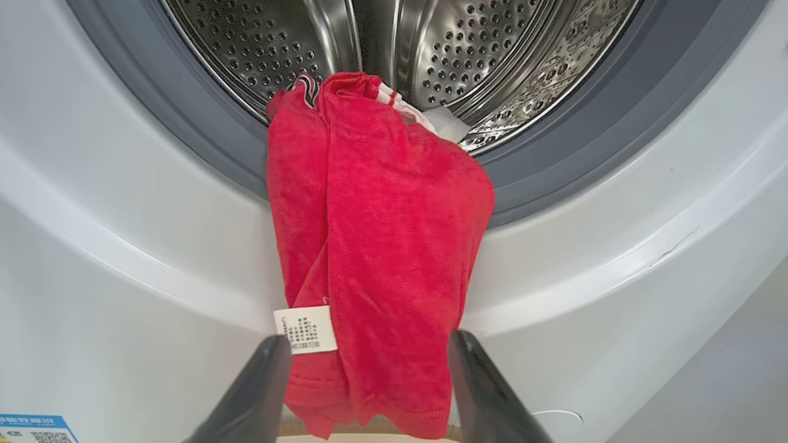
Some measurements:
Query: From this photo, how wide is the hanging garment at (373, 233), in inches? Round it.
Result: 4 in.
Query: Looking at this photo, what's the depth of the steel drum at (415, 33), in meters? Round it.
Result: 0.48 m.
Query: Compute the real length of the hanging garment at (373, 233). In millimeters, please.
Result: 205 mm.
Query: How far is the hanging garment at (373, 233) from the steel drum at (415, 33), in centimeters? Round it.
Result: 39 cm.
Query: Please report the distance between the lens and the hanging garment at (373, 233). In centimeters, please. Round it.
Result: 19 cm.
